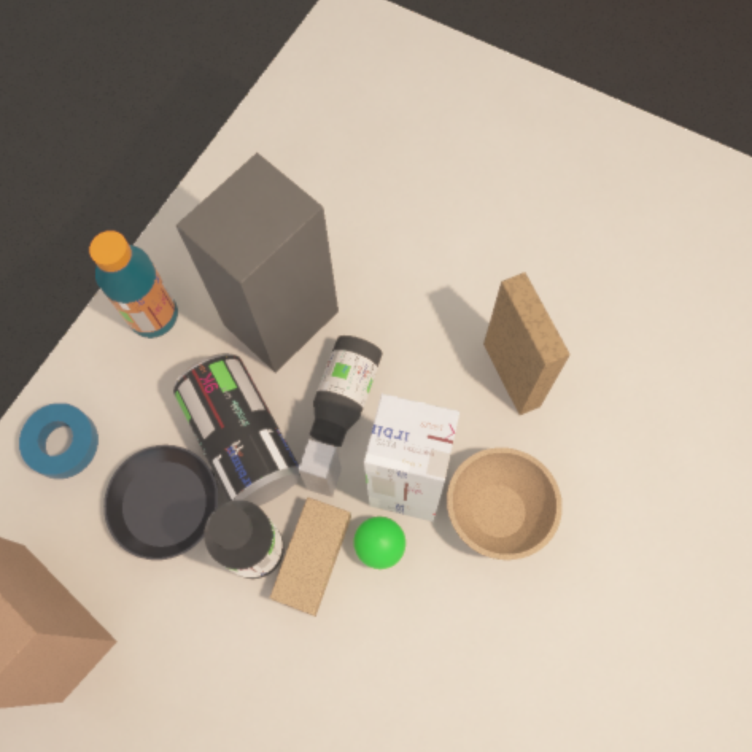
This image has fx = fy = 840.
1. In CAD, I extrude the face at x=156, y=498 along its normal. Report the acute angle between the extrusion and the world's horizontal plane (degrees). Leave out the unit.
90
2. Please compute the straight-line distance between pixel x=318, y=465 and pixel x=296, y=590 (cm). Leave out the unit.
10.6
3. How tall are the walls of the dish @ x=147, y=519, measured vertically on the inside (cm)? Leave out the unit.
1.1
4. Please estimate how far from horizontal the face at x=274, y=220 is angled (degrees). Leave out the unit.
0
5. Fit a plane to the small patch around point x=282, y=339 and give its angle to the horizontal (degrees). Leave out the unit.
90
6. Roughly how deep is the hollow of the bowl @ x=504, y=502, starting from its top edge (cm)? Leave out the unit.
3.8
